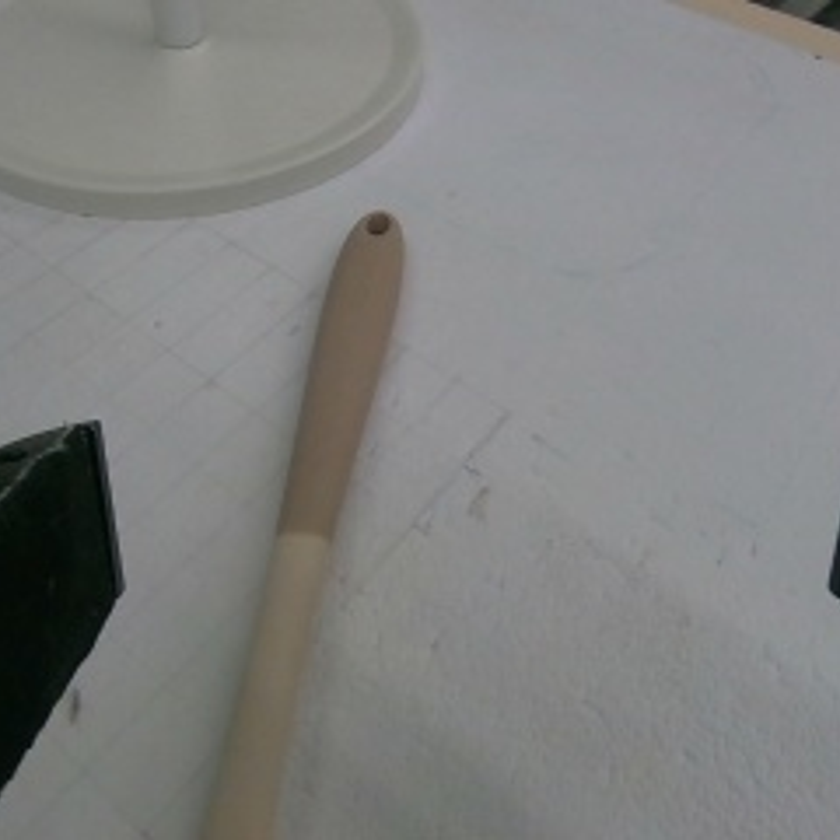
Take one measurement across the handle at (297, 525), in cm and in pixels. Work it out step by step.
Real size ≈ 1.5 cm
Opposite edges: (276, 521), (334, 534)
Apparent size = sqrt((334 - 276)^2 + (534 - 521)^2) = 59 px
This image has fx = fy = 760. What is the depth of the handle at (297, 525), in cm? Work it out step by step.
Distance from the camera = focal length * real size / apparent size = 760 * 1.5 / 59 = 19.3 cm
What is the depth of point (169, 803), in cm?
15.7
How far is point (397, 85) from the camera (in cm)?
30.6
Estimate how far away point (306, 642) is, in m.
0.17
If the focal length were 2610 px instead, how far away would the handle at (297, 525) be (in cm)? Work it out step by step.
Distance from the camera = focal length * real size / apparent size = 2610 * 1.5 / 59 = 66.4 cm
